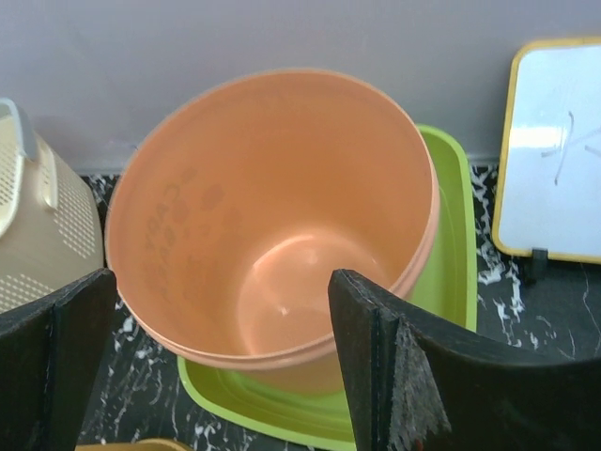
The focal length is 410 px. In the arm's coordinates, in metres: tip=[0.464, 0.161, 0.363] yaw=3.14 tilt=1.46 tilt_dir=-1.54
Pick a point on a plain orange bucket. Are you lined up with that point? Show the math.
Plain orange bucket: at (274, 192)
Going straight down, the gripper lands at: (282, 349)
Error right in the image: about -0.025 m
Error up in the image: about 0.216 m
Image right, in the arm's axes = (cos(yaw), sin(yaw)) = (cos(3.14), sin(3.14)) = (-1.000, 0.002)
Image up, in the arm's axes = (-sin(yaw), cos(yaw)) = (-0.002, -1.000)
Move = error right * image right + error up * image up = -0.025 * (-1.000, 0.002) + 0.216 * (-0.002, -1.000) = (0.025, -0.216) m
Target = tip + move = (0.464, 0.161) + (0.025, -0.216) = (0.489, -0.055) m
Length of the move = sqrt(0.025^2 + (-0.216)^2) = 0.217 m
Lined up (within 0.02 m)? 0.217 >= 0.02, so no
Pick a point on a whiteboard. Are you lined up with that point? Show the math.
Whiteboard: at (567, 207)
Going straight down, the gripper lands at: (282, 349)
Error right in the image: about 0.258 m
Error up in the image: about 0.163 m
Image right, in the arm's axes = (cos(yaw), sin(yaw)) = (cos(3.14), sin(3.14)) = (-1.000, 0.002)
Image up, in the arm's axes = (-sin(yaw), cos(yaw)) = (-0.002, -1.000)
Move = error right * image right + error up * image up = 0.258 * (-1.000, 0.002) + 0.163 * (-0.002, -1.000) = (-0.258, -0.162) m
Target = tip + move = (0.464, 0.161) + (-0.258, -0.162) = (0.206, -0.001) m
Length of the move = sqrt((-0.258)^2 + (-0.162)^2) = 0.305 m
Lined up (within 0.02 m)? 0.305 >= 0.02, so no
